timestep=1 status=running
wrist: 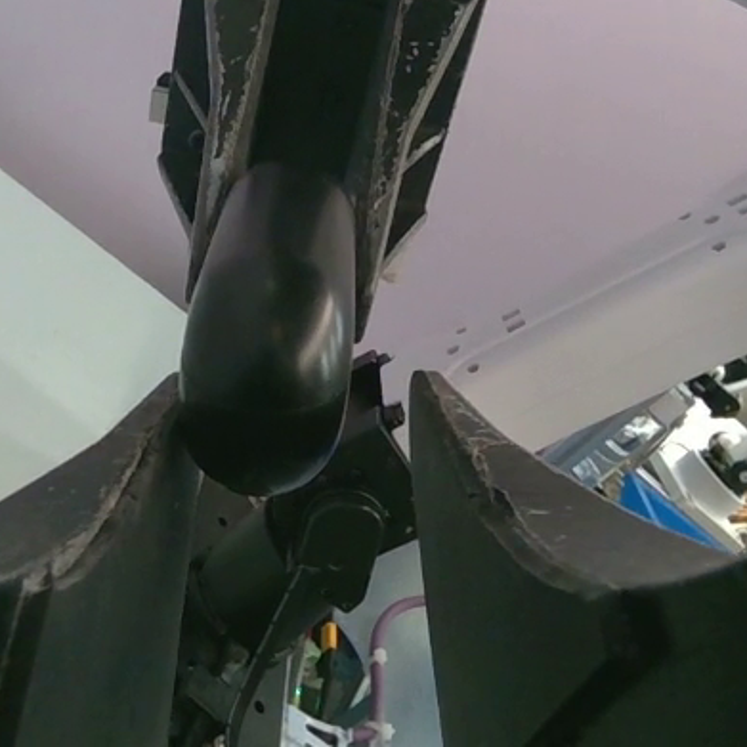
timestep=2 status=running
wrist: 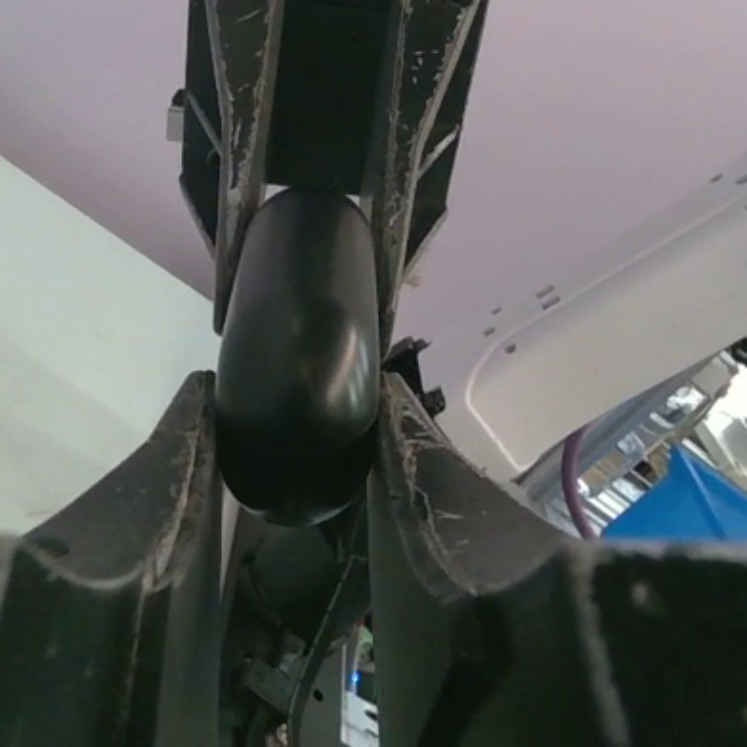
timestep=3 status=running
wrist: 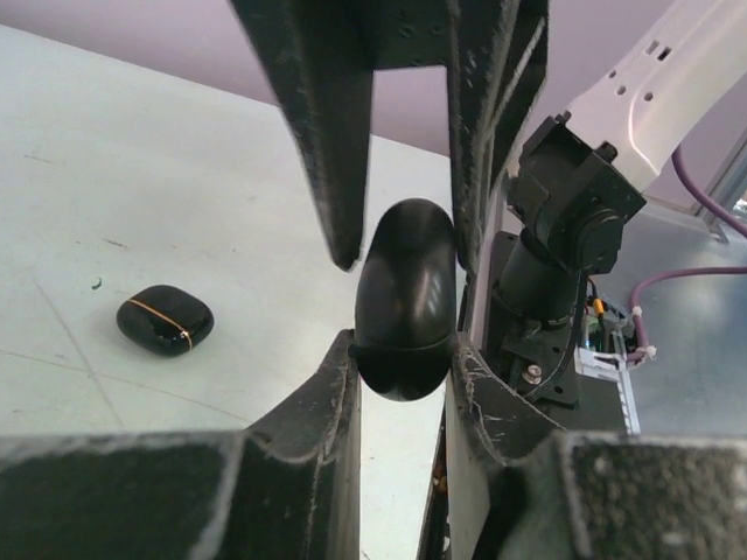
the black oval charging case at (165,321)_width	53 mm.
